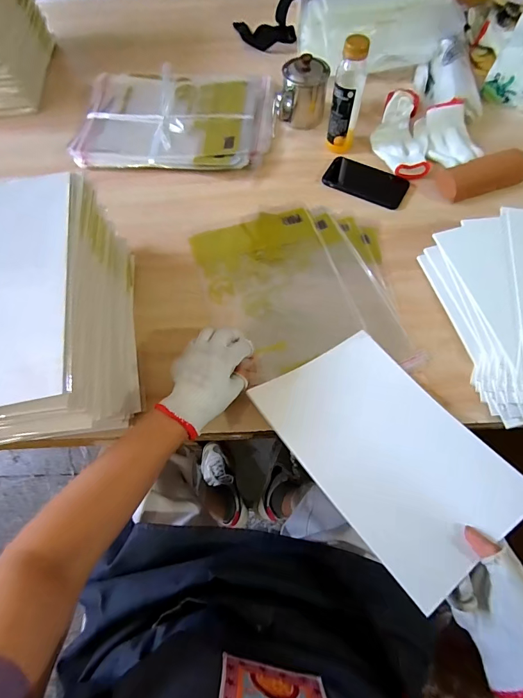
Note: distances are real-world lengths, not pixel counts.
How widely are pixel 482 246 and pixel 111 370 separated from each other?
0.54m

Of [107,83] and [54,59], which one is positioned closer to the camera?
[107,83]

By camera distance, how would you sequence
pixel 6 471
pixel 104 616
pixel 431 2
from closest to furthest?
1. pixel 104 616
2. pixel 431 2
3. pixel 6 471

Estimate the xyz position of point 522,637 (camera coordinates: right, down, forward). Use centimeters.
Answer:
(22.8, 25.3, 31.6)

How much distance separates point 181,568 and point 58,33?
3.782ft

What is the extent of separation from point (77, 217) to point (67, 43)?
0.75 m

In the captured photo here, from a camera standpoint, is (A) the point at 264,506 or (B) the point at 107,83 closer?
(B) the point at 107,83

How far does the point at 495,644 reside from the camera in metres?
0.33

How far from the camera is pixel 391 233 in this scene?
24.72 inches

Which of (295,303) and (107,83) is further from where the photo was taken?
(107,83)

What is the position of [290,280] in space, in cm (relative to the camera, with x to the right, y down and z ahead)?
(4.7, -11.4, 59.6)

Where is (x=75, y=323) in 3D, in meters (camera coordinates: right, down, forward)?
(-0.194, -0.027, 0.378)

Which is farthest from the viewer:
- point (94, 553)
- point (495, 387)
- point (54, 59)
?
point (54, 59)

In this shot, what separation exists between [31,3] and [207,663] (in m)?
1.18

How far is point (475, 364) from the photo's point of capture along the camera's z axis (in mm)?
511

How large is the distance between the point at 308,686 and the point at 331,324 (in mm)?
420

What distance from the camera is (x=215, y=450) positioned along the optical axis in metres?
0.99

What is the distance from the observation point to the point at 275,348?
1.837 feet

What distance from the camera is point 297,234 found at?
2.058 ft

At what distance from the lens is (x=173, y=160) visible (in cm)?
67.7

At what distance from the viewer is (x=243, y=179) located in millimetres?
666

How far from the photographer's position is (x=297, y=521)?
0.61 meters

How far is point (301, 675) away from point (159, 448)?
0.774 ft
